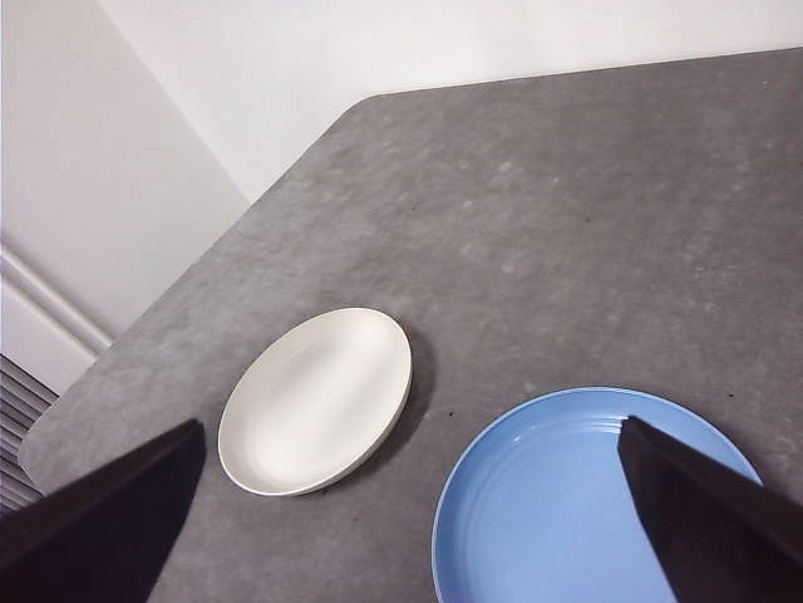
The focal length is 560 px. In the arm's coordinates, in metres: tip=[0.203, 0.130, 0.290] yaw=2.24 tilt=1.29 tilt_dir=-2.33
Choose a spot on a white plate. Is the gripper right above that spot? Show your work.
White plate: pixel (316, 400)
Spot straight below the gripper: below the image
Gap right in the image ≈ -0.221 m
Gap up in the image ≈ 0.282 m
Image right, in the arm's axes = (cos(yaw), sin(yaw)) = (cos(2.24), sin(2.24)) = (-0.620, 0.784)
Image up, in the arm's axes = (-sin(yaw), cos(yaw)) = (-0.784, -0.620)
Move = gap right · image right + gap up · image up = -0.221 · (-0.620, 0.784) + 0.282 · (-0.784, -0.620) = (-0.084, -0.348) m
Target = tip + move = (0.203, 0.130) + (-0.084, -0.348) = (0.119, -0.218) m
Distance to move = √((-0.084)² + (-0.348)²) = 0.358 m
Lined up (within 0.02 m)? 0.358 ≥ 0.02, so no
